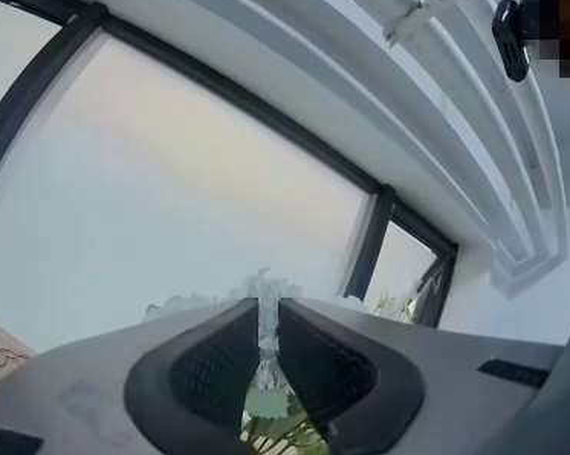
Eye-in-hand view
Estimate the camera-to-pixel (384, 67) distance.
Around 73.0 cm.
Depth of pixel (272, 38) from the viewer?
Around 59.2 cm.
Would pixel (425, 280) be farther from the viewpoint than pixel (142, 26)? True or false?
True.
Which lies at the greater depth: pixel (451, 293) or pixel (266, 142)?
Pixel (451, 293).
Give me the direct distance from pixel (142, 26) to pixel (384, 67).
Around 98.9 cm.
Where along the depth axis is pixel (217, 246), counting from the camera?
Around 88.4 cm.
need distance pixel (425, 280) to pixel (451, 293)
Around 20.8 cm.
